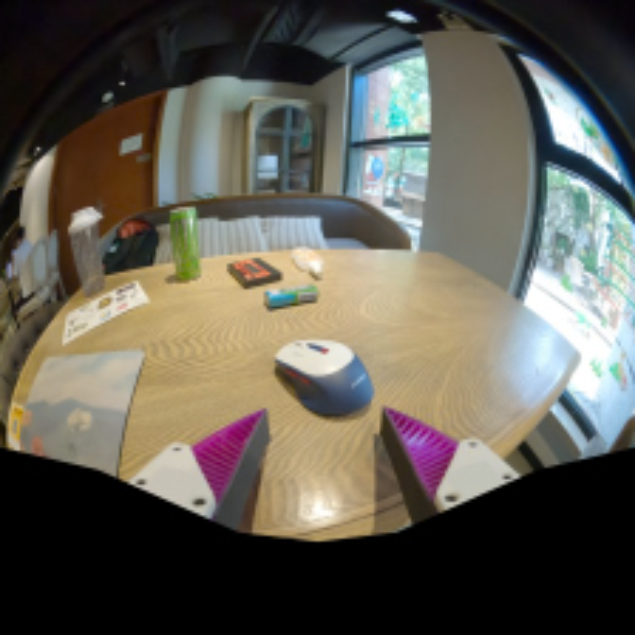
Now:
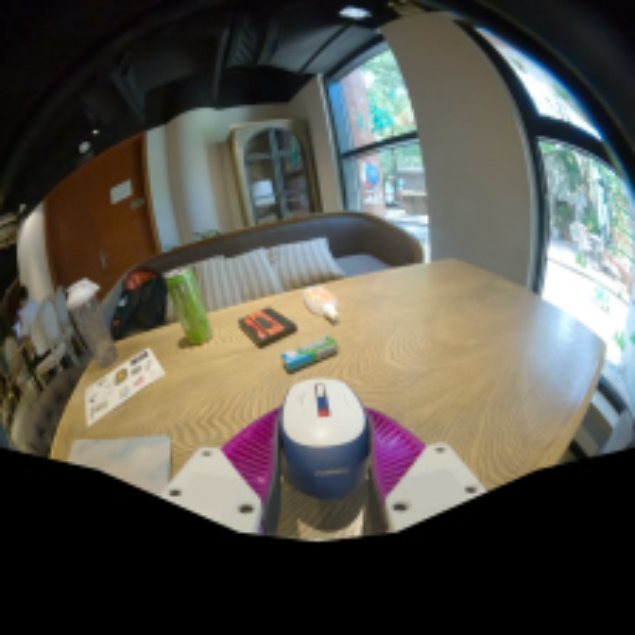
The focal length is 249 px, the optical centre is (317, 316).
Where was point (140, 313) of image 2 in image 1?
[128, 260]
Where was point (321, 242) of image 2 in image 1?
[315, 220]
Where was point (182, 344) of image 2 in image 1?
[170, 279]
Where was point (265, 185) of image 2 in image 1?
[270, 160]
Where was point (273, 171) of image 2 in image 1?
[281, 148]
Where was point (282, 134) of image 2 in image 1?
[298, 114]
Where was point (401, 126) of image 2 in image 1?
[415, 127]
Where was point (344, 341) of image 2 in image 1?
[324, 293]
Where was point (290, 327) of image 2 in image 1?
[276, 275]
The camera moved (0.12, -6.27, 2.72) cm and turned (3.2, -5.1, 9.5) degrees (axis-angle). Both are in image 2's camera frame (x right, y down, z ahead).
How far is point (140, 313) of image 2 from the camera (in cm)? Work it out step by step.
In image 1: (128, 260)
Lens distortion: too large to triangulate
Depth ≈ 107.2 cm
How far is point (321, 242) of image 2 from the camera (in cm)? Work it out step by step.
In image 1: (315, 220)
Lens distortion: small
Corrected for the turn = (315, 220) rotated by (-3.2, 5.1, -9.5) degrees = (323, 235)
Parallax in y = 235 - 242 = -7 px, too small to triangulate
Depth ≈ 142.8 cm
